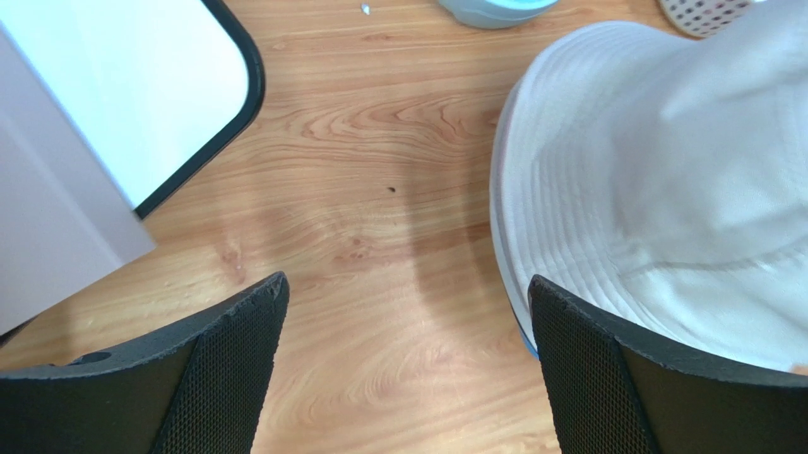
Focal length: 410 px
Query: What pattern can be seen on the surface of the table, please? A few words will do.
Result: Brown wood grain with knots
Query: What's the horizontal offset of the point at 665,189 from the tool tip in this view? Answer in a sentence.
Result: Laterally, the point at 665,189 lies away from the gripper tips by 0.108 meters right.
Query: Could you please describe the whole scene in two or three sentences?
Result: A wooden surface is seen from above, with two dark gripper fingers reaching in from the bottom corners. On the right is a large white fabric item with a curved edge, and on the left are a white panel with a black rounded border and a pale greyish object. Part of a light blue object and part of a white perforated item show along the top edge.
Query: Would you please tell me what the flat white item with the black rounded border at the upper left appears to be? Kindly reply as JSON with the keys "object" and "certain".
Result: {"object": "flat white panel with a black border, possibly a small whiteboard", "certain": false}
